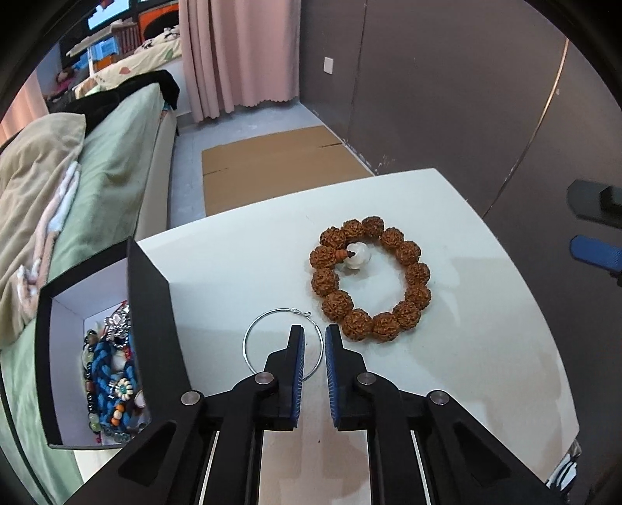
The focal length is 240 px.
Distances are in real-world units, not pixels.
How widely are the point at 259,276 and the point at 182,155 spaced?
4.023 feet

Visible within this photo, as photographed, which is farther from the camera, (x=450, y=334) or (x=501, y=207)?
(x=501, y=207)

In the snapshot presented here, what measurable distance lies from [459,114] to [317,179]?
0.587 metres

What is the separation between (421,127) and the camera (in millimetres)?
589

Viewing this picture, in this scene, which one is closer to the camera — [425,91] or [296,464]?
[296,464]

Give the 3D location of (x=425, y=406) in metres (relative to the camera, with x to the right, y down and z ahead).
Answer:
(0.037, 0.045, 0.063)

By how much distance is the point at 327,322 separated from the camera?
0.503 ft

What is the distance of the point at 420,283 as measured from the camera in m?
0.156

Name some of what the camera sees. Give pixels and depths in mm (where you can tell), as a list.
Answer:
- thin silver hoop [272,323]
- dark wall [447,97]: 441 mm
- white table [241,253]: 178 mm
- black jewelry box [152,311]: 114 mm
- green sheet [113,155]
- brown beaded bracelet [412,272]

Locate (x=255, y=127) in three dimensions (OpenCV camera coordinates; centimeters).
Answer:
(-32.4, -80.3, 114.5)

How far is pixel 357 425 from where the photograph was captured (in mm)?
65

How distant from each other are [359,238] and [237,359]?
0.119m

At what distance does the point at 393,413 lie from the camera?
0.059m

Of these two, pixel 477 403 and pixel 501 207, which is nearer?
pixel 477 403

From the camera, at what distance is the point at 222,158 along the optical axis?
0.978 meters

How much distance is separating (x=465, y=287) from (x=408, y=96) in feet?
2.357

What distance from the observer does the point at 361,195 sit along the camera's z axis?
0.213 m

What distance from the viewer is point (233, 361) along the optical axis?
137 millimetres
